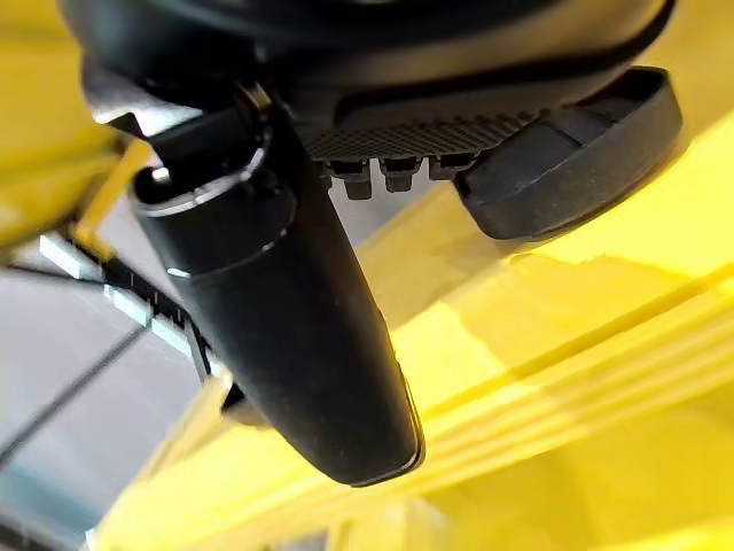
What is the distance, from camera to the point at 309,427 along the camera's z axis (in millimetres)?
73

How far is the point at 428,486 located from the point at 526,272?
13.7 centimetres

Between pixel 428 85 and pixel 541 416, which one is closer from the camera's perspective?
pixel 428 85

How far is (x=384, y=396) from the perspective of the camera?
75mm

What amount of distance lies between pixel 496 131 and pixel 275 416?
0.233 feet

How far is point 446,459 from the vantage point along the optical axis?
182 millimetres

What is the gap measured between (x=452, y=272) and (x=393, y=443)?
0.212 meters

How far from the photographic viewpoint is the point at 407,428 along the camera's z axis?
3.37 inches

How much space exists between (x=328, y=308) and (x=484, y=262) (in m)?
0.219

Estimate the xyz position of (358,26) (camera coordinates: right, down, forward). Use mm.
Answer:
(-1, -31, 43)

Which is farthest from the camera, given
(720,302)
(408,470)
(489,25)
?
(720,302)

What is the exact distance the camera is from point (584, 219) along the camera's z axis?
0.209m

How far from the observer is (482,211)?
22.5 cm

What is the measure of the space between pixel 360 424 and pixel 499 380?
119mm

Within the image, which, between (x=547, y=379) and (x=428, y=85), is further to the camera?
(x=547, y=379)

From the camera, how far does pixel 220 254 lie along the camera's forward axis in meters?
0.052

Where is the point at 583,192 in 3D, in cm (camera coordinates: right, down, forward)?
(12.6, -5.2, 20.0)

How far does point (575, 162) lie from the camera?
193 mm

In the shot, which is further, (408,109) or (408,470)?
(408,470)

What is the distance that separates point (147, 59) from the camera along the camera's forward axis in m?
0.046

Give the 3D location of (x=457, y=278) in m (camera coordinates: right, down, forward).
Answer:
(0.071, -0.004, 0.268)

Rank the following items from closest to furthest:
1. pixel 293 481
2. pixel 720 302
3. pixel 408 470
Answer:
1. pixel 408 470
2. pixel 720 302
3. pixel 293 481
